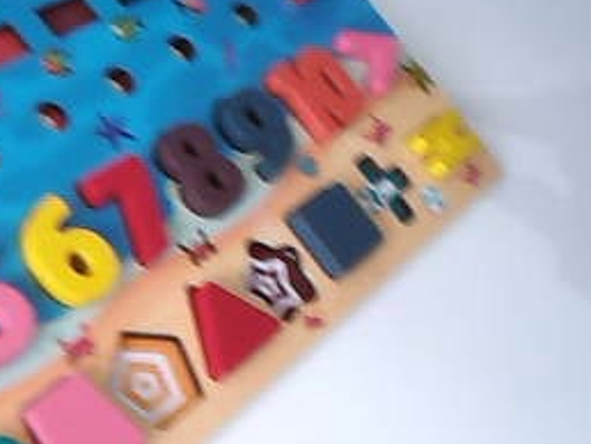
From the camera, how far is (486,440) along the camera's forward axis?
0.434m

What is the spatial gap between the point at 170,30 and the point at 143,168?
0.074 metres

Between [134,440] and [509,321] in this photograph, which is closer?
[134,440]

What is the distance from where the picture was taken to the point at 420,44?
23.01 inches

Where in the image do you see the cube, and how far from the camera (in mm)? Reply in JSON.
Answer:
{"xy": [333, 230], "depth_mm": 452}

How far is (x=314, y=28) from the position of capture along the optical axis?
50.5cm

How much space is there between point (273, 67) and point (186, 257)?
0.352 ft

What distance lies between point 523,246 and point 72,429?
0.245 metres

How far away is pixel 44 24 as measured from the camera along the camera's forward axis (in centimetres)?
43.9

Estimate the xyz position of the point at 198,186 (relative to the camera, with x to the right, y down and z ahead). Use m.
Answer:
(-0.040, -0.015, 0.431)

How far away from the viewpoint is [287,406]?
40.7 centimetres

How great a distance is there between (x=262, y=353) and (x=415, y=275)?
0.301 ft

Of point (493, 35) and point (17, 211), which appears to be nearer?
point (17, 211)

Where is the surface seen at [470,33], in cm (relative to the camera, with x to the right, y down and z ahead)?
(9.5, -10.3, 60.8)

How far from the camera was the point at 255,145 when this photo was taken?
1.493 feet

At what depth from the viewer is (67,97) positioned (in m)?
0.429

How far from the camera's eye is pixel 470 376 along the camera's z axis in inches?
17.69
